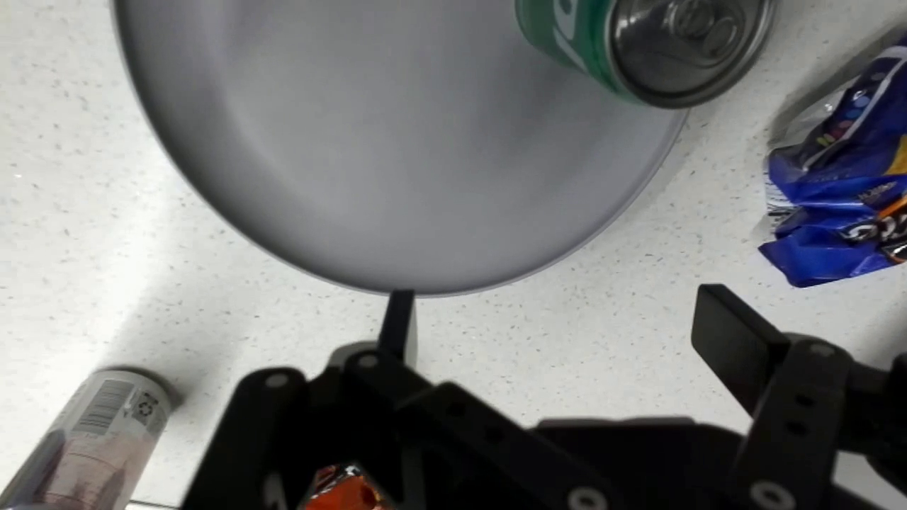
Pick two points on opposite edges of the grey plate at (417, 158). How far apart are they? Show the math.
Actual size: about 25.0 cm
Edges: (165, 146), (669, 146)
Size in pixels = 669 - 165 = 504 px
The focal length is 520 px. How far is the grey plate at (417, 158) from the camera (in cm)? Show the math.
Distance = focal length * actual size / size in pixels = 520 * 25.0 / 504 = 25.8 cm
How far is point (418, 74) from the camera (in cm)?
25.2
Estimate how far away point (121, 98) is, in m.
0.248
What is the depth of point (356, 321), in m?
0.331
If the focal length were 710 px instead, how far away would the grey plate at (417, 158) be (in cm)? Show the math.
Distance = focal length * actual size / size in pixels = 710 * 25.0 / 504 = 35.2 cm
